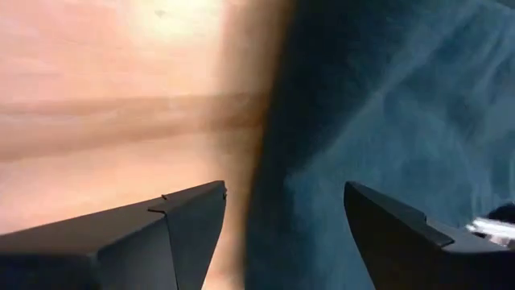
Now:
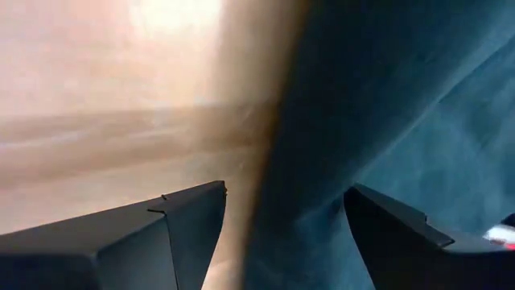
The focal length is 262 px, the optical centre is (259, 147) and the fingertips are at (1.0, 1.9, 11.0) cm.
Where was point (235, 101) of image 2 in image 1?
[235, 91]
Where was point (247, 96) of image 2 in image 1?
[245, 88]
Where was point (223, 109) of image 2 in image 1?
[224, 98]
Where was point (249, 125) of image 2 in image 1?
[247, 111]
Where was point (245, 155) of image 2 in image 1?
[244, 135]
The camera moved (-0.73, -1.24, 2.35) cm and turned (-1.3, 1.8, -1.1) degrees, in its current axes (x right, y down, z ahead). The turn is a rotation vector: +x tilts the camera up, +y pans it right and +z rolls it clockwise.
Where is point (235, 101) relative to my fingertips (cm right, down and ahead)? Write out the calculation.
Match in image 1: (235, 91)
Lens distortion: small
Corrected for the turn = (235, 91) rotated by (1.3, -1.8, 1.1) degrees = (228, 84)
Shift in y = 84 - 101 = -17 px
Pixels from centre = 84 - 147 = -63 px
Depth = (focal length * move down - pixels from centre * move ahead) / shift = (262 * (-1.24) - (-63) * 2.35) / (-17) = (-324.88 - (-148.05)) / (-17) = -176.83 / (-17) = 10.4 cm
Right of the camera = (x - centre x) * depth / focal length = (235 - 259) * 10.4 / 262 = -1.0 cm
Down from the camera = (y - centre y) * depth / focal length = (101 - 147) * 10.4 / 262 = -1.8 cm
Offset = (right, down, depth) - fingertips = (-1.0, -1.8, 10.4) - (1.0, 1.9, 11.0) = (-2.0, -3.7, -0.6) cm
Between the fingers? no
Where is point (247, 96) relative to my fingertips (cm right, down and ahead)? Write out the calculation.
Match in image 1: (245, 88)
Lens distortion: small
Corrected for the turn = (245, 88) rotated by (1.3, -1.8, 1.1) degrees = (238, 81)
Shift in y = 81 - 96 = -15 px
Pixels from centre = 81 - 147 = -66 px
Depth = (focal length * move down - pixels from centre * move ahead) / shift = (262 * (-1.24) - (-66) * 2.35) / (-15) = (-324.88 - (-155.1)) / (-15) = -169.78 / (-15) = 11.3 cm
Right of the camera = (x - centre x) * depth / focal length = (247 - 259) * 11.3 / 262 = -0.5 cm
Down from the camera = (y - centre y) * depth / focal length = (96 - 147) * 11.3 / 262 = -2.2 cm
Offset = (right, down, depth) - fingertips = (-0.5, -2.2, 11.3) - (1.0, 1.9, 11.0) = (-1.5, -4.1, 0.3) cm
Between the fingers? no
